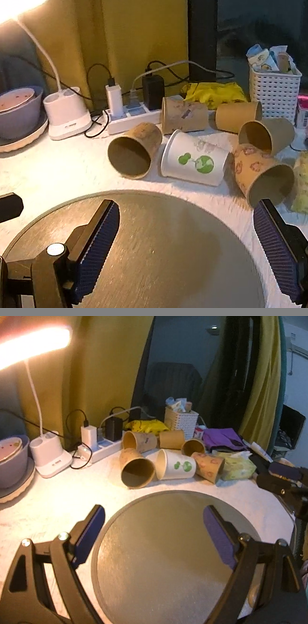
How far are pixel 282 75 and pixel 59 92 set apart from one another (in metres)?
0.469

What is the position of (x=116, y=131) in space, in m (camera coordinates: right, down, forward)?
(-0.077, -0.044, 0.475)

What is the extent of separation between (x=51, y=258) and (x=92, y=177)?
1.012 feet

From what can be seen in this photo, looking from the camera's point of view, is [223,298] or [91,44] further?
[91,44]

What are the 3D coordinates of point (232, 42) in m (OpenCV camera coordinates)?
(0.194, -0.284, 0.528)

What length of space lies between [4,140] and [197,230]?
1.473 feet

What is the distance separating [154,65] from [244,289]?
0.433 m

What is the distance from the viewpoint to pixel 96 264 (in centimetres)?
8.6

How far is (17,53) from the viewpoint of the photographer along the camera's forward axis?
0.462 metres

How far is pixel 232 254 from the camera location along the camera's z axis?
23.4 centimetres

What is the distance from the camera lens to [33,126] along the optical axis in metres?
0.482

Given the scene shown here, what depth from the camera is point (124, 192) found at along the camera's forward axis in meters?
0.338

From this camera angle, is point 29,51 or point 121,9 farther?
point 29,51

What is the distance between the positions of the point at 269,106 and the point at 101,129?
1.152 ft

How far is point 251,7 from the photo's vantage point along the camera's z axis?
0.473 meters

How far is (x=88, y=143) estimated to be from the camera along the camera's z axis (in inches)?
18.08

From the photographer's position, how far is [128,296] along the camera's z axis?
8.26 inches

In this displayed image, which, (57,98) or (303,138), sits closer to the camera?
(303,138)

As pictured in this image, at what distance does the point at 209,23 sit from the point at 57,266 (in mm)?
531

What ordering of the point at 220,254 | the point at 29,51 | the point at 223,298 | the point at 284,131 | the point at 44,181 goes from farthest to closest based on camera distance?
the point at 29,51
the point at 44,181
the point at 284,131
the point at 220,254
the point at 223,298

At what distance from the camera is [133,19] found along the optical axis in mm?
415

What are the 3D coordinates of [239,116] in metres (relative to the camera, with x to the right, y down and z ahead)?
(0.151, -0.067, 0.398)

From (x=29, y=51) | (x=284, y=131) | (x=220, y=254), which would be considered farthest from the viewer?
(x=29, y=51)
